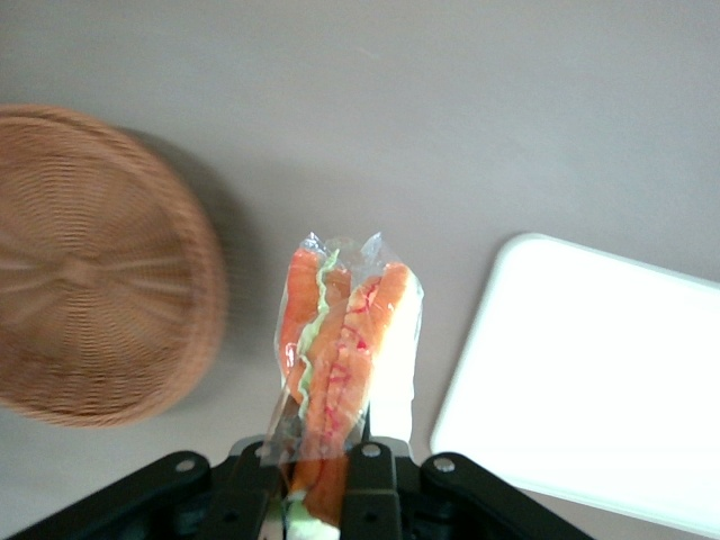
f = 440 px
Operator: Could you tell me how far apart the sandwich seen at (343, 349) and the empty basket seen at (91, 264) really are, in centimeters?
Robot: 38.1
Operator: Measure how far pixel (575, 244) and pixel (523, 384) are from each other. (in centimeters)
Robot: 15.0
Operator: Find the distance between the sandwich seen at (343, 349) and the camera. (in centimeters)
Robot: 13.4
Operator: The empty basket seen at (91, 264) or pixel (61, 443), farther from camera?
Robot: pixel (61, 443)
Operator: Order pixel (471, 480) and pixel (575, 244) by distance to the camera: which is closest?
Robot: pixel (471, 480)
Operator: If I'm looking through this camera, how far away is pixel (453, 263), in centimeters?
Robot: 41.9
